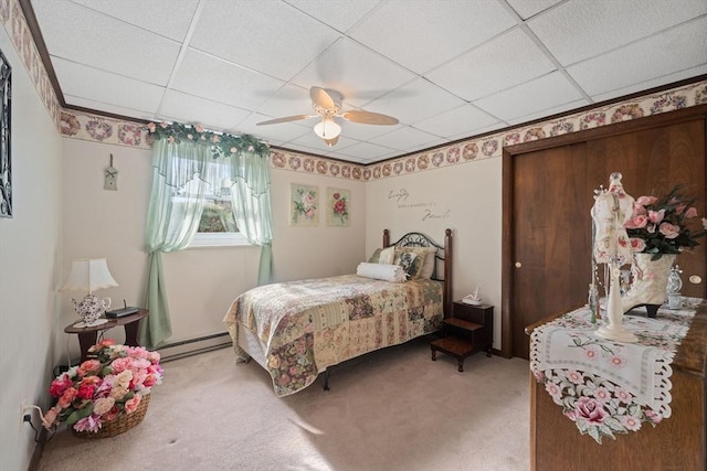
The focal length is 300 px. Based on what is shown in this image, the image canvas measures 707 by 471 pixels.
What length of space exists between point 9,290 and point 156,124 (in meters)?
2.27

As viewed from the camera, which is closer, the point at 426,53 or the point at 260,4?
the point at 260,4

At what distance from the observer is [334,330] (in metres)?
2.55

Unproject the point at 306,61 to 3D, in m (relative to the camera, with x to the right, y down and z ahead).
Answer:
(-0.30, -1.12, 1.91)

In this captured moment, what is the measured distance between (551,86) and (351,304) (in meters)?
2.37

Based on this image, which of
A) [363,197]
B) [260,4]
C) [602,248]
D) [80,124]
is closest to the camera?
[602,248]

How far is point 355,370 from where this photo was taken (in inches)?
113

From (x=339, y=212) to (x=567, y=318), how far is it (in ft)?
11.4

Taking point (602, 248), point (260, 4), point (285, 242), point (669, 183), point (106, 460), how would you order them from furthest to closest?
point (285, 242), point (669, 183), point (106, 460), point (260, 4), point (602, 248)

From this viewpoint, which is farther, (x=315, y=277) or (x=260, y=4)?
(x=315, y=277)

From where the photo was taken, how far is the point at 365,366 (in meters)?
2.96

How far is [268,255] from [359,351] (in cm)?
173

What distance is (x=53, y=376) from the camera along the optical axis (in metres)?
2.27

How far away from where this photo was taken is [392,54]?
1840 mm

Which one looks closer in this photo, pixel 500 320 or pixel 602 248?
pixel 602 248

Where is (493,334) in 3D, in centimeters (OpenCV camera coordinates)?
(155, 110, 329)

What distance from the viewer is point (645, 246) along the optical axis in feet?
4.42

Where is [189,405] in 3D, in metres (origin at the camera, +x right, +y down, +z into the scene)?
(-1.25, 1.30, 2.26)

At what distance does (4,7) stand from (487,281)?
394 cm

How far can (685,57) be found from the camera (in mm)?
1871

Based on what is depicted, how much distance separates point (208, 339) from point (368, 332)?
1.91 m

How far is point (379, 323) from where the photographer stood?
2889 mm

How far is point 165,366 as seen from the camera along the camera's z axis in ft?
9.53
